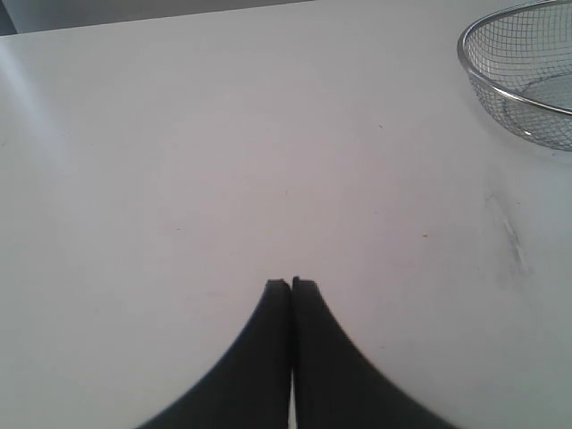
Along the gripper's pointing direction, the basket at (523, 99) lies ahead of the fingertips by 21.4 cm.
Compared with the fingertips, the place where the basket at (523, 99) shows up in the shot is higher.
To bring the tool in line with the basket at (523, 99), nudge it right.
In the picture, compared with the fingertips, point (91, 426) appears lower.
